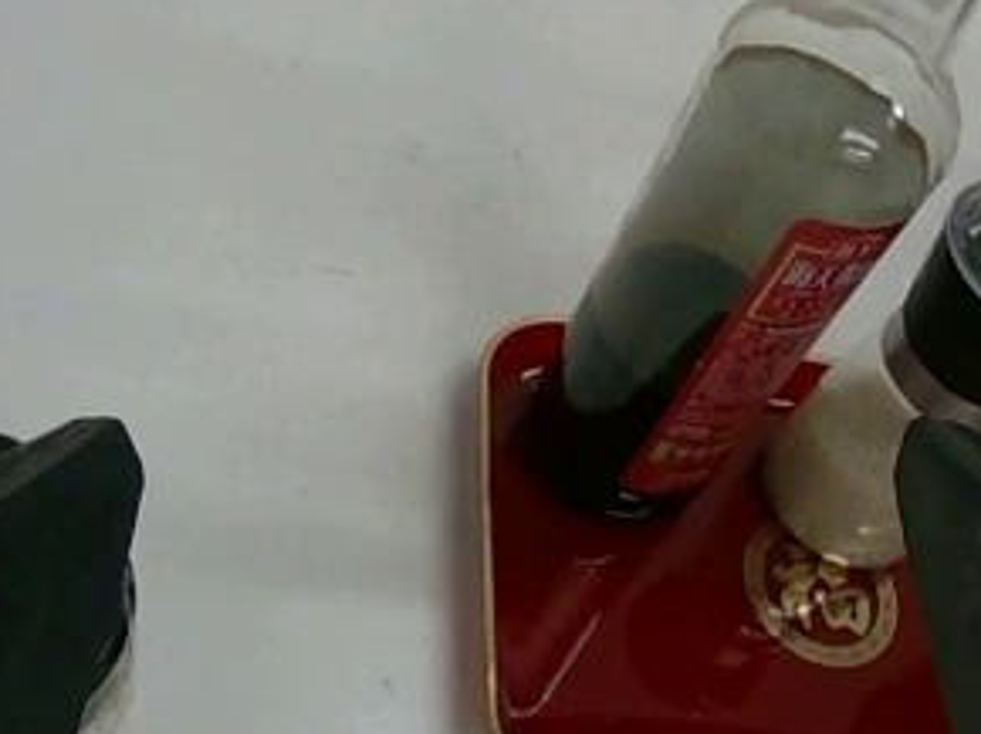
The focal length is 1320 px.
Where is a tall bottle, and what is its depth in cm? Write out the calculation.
Location: (816, 133)
Endpoints: (700, 76), (924, 194)
Size in pixels = √((924 − 700)² + (194 − 76)²) = 253 px
Actual size ≈ 6.2 cm
Distance = focal length × actual size / size in pixels = 1320 × 6.2 / 253 = 32.3 cm
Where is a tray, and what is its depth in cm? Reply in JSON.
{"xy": [695, 671], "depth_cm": 39.8}
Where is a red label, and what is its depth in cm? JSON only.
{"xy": [823, 258], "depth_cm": 32.0}
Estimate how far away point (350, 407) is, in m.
0.42
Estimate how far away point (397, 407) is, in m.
0.43
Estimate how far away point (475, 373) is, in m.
0.45
